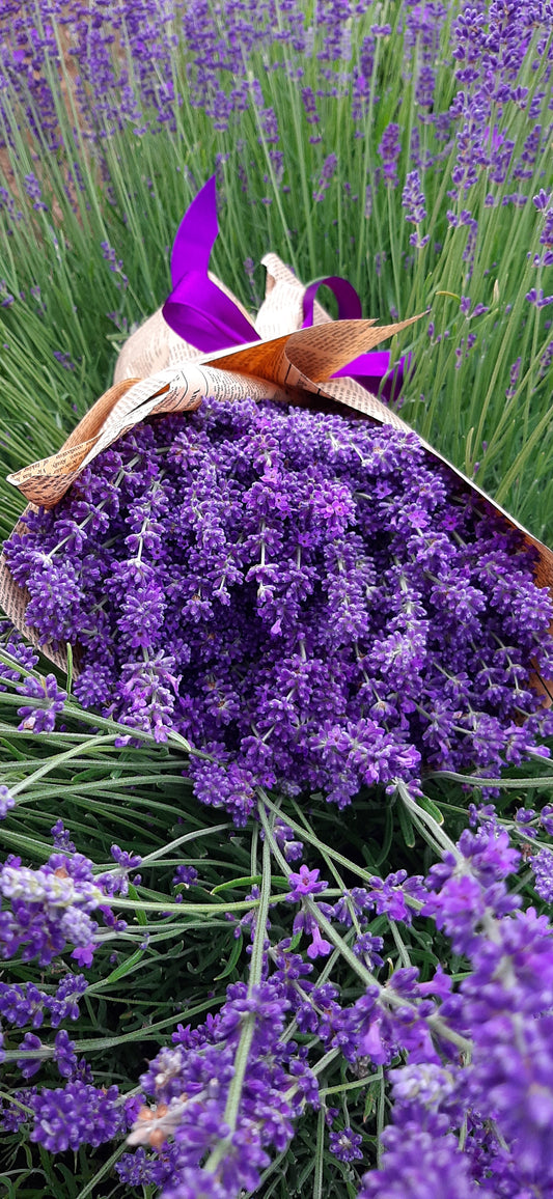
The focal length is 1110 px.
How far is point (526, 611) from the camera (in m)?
0.600
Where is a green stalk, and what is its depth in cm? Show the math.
Location: (247, 1021)
Edges: (214, 1171), (267, 840)
Size in the image = √((267 − 214)² + (1171 − 840)²) = 335 px
Physical size ≈ 12.3 cm
Distance = focal length × physical size ÷ size in the image = 1110 × 12.3 ÷ 335 = 40.8 cm
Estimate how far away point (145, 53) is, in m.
1.004
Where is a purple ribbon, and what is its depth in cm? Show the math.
Location: (228, 319)
Edges: (170, 259), (401, 382)
Size in the image = √((401 − 170)² + (382 − 259)²) = 262 px
Physical size ≈ 18.0 cm
Distance = focal length × physical size ÷ size in the image = 1110 × 18.0 ÷ 262 = 76.3 cm
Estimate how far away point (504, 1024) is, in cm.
33.3
